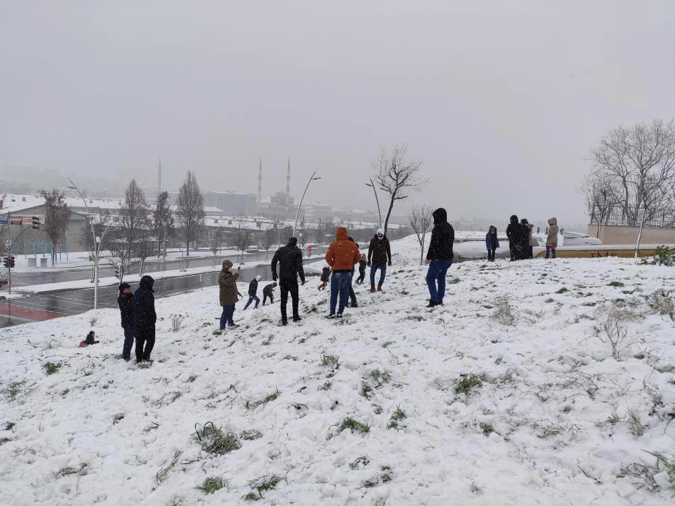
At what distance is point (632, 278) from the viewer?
8156mm

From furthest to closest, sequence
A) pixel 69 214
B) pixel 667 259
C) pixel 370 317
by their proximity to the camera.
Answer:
1. pixel 69 214
2. pixel 667 259
3. pixel 370 317

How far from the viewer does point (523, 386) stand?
4.03 metres

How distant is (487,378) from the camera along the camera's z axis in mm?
4348

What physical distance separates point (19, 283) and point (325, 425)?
153 feet

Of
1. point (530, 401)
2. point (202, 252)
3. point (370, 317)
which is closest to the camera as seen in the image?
point (530, 401)

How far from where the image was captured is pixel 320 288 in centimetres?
1623

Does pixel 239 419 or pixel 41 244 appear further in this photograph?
pixel 41 244

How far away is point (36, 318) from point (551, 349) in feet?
98.2

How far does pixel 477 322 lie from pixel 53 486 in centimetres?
584

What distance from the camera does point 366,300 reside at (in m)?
9.52

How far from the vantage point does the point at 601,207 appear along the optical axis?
117ft

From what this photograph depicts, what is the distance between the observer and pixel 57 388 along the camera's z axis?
21.8 feet

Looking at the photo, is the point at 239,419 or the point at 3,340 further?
the point at 3,340

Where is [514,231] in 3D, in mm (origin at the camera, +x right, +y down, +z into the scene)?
(6670, -829, 14023)

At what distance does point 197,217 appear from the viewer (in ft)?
225

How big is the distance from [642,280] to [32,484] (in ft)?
34.8

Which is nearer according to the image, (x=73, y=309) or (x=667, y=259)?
(x=667, y=259)

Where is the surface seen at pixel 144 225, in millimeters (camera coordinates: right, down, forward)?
(-33483, -4733, 64250)

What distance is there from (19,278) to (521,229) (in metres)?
50.1

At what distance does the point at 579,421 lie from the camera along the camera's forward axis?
336 centimetres

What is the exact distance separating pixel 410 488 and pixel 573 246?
20584 mm

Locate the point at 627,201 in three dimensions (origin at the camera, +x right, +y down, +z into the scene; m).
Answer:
(25.39, -4.52, 32.50)
